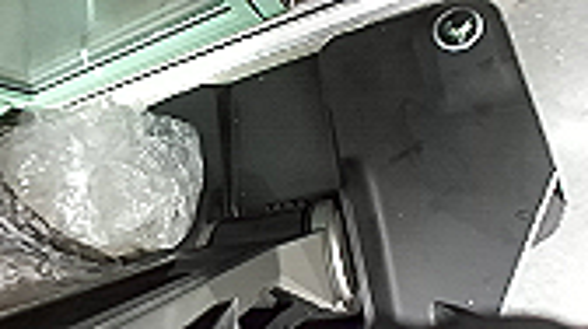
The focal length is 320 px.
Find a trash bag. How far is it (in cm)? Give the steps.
Location: (99, 162)
Opposite edges: (101, 103), (101, 250)
Size in the image = 250 - 103 = 147 px
Real size ~ 15.8 cm
Depth = focal length * real size / size in the image = 320 * 15.8 / 147 = 34.4 cm
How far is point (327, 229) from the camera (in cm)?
32.6
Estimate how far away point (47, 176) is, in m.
0.303
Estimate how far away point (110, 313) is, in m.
0.150
